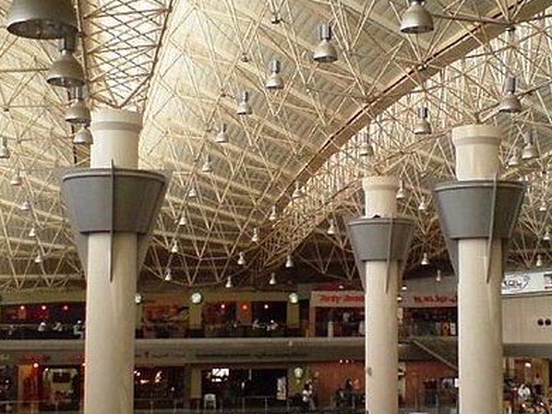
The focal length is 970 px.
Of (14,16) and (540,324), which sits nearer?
(14,16)

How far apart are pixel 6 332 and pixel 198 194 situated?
14100 millimetres

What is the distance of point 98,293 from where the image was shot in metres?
19.1

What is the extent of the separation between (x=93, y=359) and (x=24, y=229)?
42.3m

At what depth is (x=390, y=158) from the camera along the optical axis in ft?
127

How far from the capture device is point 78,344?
5500cm

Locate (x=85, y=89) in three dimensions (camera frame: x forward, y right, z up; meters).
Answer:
(28.62, -5.55, 3.42)

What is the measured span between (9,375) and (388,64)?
116 feet

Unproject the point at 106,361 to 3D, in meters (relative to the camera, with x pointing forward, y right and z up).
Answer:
(18.97, -3.25, -2.96)

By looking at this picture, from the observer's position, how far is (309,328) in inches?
2361

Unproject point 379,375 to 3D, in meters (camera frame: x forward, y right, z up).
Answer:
(30.56, 3.25, -5.29)

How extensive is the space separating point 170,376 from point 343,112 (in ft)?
103

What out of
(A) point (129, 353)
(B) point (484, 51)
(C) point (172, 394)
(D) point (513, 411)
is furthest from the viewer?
(C) point (172, 394)

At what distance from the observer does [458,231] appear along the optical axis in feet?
74.2

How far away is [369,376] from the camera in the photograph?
30779 millimetres

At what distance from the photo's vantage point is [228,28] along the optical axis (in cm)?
3022

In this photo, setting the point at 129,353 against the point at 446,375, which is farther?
the point at 446,375

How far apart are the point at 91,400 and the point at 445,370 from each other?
45.1 meters

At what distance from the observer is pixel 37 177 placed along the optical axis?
164ft

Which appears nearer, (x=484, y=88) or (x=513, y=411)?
(x=484, y=88)

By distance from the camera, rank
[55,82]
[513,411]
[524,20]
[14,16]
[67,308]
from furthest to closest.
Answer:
[67,308], [513,411], [524,20], [55,82], [14,16]

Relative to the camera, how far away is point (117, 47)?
27779 mm

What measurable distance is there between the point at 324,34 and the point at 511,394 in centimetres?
3025
